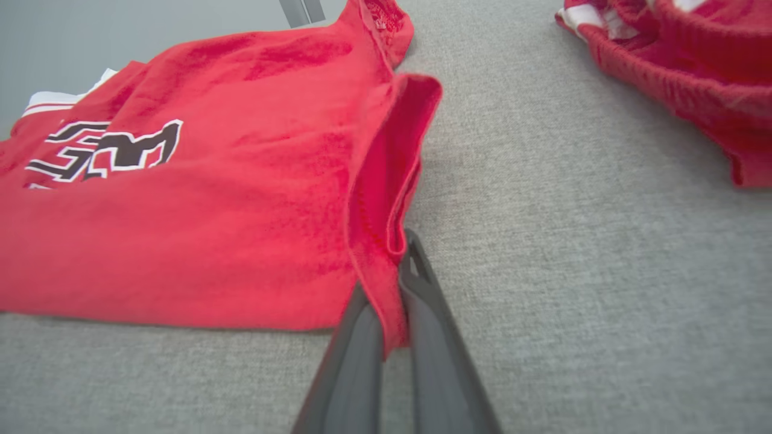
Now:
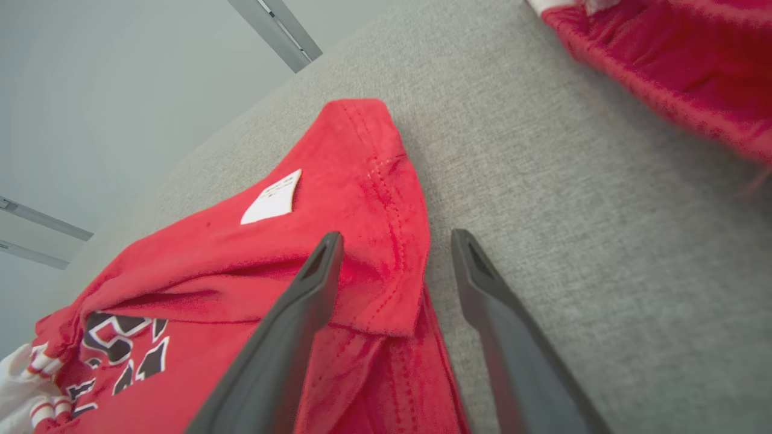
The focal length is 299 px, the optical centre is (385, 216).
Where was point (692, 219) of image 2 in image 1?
[663, 173]
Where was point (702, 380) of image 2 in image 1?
[665, 263]
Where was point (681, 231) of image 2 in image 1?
[656, 178]
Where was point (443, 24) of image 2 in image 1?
[484, 18]
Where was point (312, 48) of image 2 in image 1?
[317, 13]
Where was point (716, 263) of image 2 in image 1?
[677, 199]
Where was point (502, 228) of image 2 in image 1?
[529, 158]
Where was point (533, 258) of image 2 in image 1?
[552, 181]
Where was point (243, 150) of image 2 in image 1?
hidden
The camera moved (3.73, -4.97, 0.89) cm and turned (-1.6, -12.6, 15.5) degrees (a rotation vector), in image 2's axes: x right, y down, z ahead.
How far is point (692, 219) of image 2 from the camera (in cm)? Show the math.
Same point in image 1: (663, 173)
Lens distortion: too large to triangulate
Depth ~ 7.4 cm
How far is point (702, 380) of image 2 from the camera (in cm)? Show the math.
Same point in image 1: (665, 263)
Lens distortion: too large to triangulate
Depth ~ 6.1 cm
